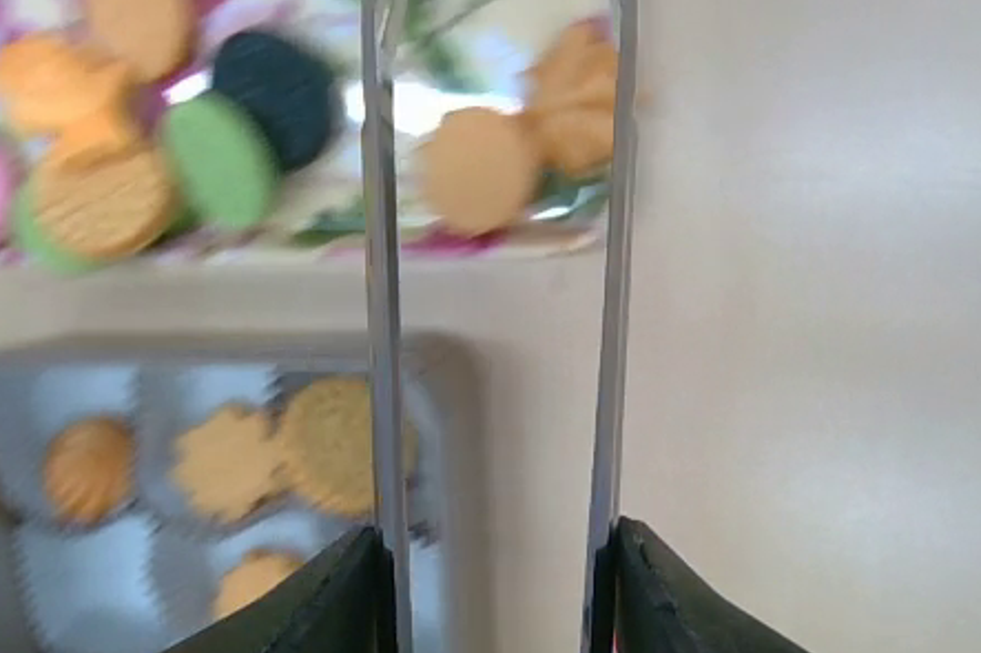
**Question:** How far should the jaws open to grab the round orange cookie located at (477, 160)?
**Answer:** 39 millimeters

**Question:** Find the distance between the round orange cookie located at (477, 160) and the camera.
**Answer:** 276 millimeters

